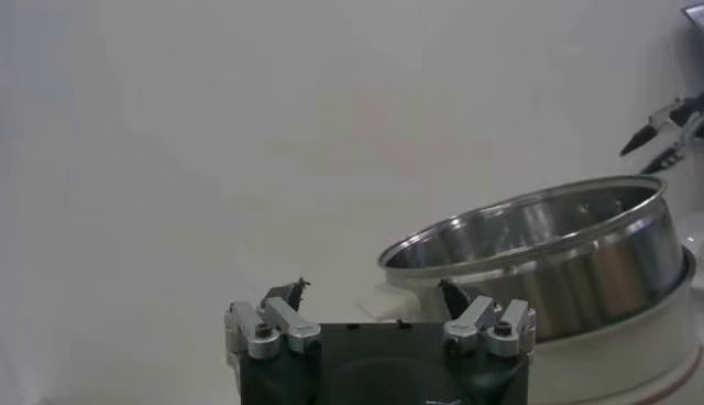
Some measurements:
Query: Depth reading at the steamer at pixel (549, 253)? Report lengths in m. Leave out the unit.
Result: 0.27
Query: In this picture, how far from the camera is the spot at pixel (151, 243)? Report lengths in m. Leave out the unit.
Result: 0.60
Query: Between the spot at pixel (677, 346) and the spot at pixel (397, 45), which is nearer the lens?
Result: spot at pixel (677, 346)
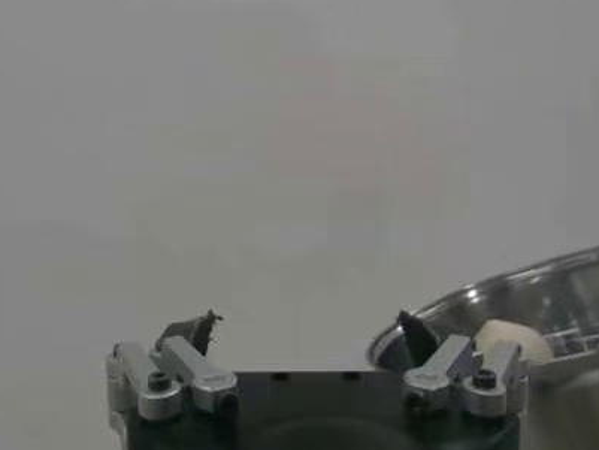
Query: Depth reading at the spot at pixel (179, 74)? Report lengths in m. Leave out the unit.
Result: 0.63
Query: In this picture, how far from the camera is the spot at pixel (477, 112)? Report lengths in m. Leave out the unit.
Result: 0.72
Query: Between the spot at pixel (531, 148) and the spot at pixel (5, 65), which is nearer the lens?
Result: spot at pixel (5, 65)
